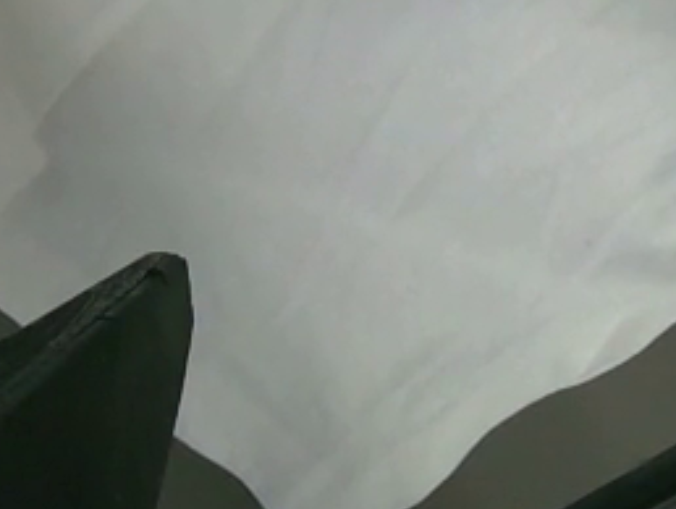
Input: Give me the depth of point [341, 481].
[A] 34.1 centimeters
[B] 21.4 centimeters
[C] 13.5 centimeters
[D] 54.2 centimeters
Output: A
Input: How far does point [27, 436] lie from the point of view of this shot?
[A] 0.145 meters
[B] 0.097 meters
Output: B
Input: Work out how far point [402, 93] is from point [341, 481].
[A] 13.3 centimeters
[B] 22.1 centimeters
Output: A
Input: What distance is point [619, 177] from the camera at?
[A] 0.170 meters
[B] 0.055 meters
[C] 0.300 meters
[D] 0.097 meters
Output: C
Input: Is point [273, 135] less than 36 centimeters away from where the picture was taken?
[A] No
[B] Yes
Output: B
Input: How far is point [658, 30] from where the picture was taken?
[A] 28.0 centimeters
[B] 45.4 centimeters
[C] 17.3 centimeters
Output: A
